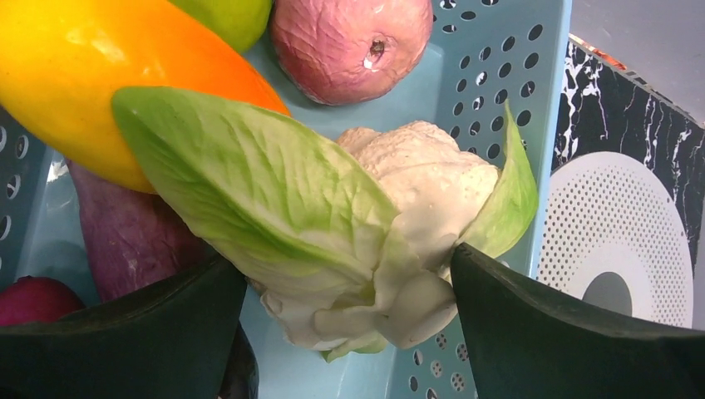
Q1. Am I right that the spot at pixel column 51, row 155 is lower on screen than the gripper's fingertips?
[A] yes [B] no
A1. B

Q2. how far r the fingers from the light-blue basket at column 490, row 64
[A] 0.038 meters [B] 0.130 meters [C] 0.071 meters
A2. B

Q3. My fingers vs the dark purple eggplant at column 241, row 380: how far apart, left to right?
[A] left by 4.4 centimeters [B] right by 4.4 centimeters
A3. A

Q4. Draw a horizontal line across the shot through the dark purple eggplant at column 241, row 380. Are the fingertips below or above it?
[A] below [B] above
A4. B

